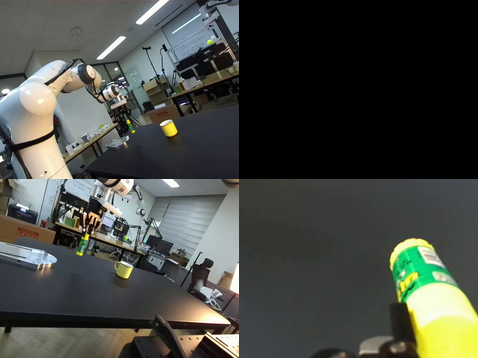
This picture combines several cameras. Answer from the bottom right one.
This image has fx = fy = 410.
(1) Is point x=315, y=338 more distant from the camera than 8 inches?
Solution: yes
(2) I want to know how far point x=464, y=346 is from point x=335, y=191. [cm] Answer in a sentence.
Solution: Between point x=464, y=346 and point x=335, y=191, the distance is 19.8 centimetres.
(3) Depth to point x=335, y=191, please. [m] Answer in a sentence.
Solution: Point x=335, y=191 lies at roughly 0.323 metres from the camera.
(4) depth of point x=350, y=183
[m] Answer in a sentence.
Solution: Point x=350, y=183 has a depth from the camera of 0.321 metres.
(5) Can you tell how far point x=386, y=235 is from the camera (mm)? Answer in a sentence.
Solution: Point x=386, y=235 sits 332 millimetres from the camera.
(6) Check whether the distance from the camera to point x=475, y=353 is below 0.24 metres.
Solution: yes
